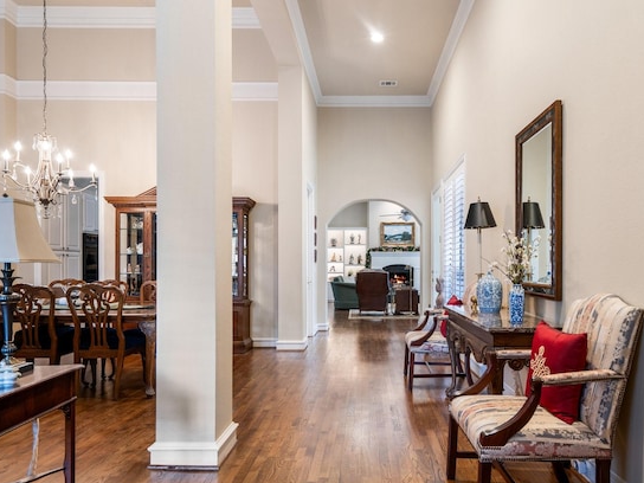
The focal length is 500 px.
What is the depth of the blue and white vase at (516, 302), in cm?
308.6
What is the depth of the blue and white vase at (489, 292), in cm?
347.3
